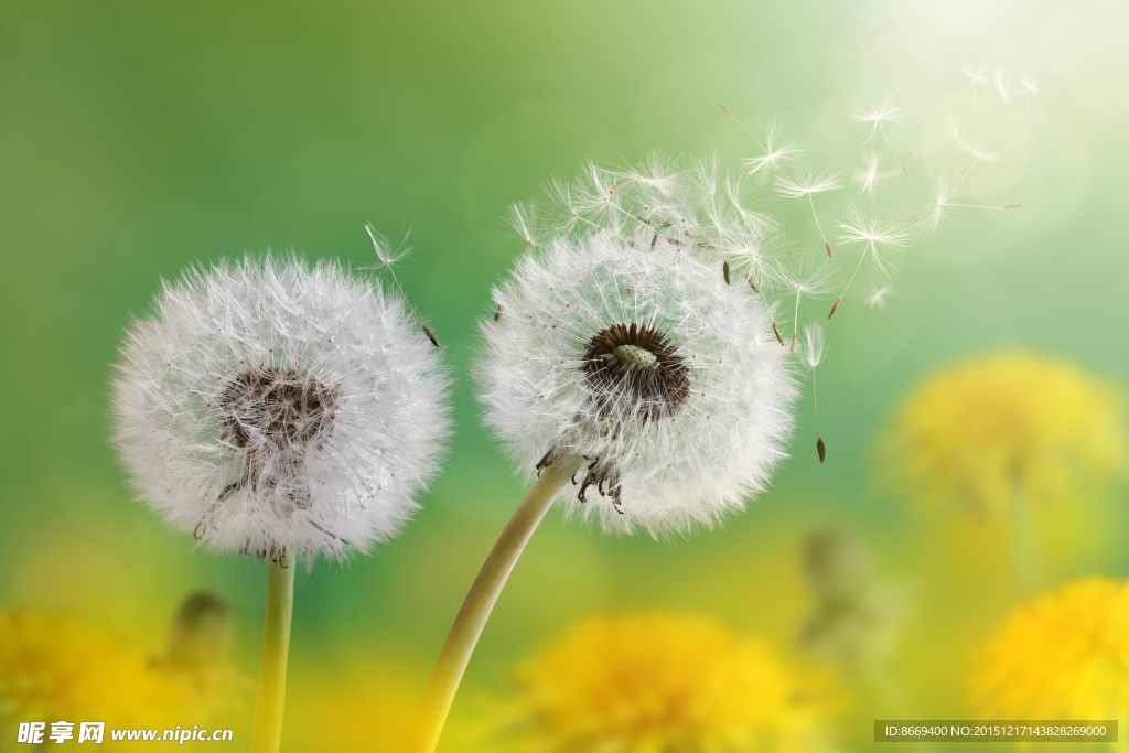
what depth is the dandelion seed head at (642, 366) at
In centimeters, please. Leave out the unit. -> 9.6
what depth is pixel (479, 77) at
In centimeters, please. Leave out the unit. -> 11.6
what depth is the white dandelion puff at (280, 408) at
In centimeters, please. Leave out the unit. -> 9.4
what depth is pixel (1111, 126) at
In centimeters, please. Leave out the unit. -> 11.8
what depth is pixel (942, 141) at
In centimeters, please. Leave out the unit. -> 11.7
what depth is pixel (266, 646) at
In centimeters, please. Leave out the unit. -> 10.1
